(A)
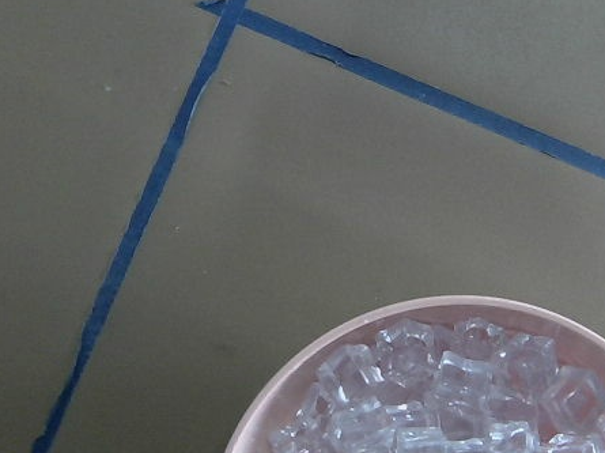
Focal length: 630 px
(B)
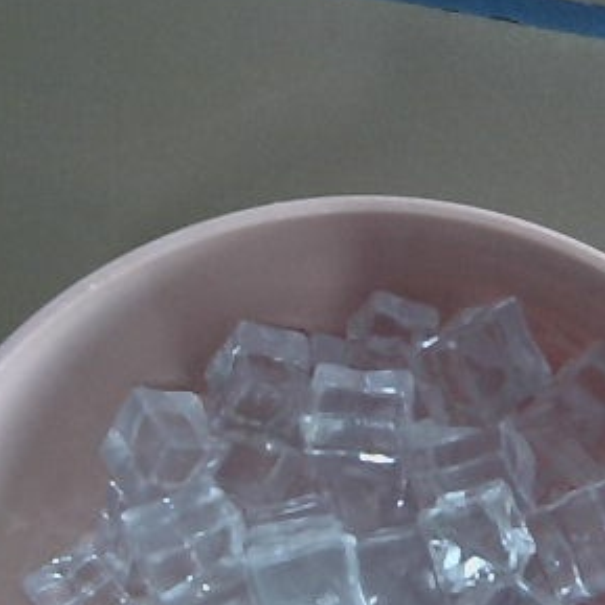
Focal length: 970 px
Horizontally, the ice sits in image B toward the right.
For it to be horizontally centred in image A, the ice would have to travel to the left.
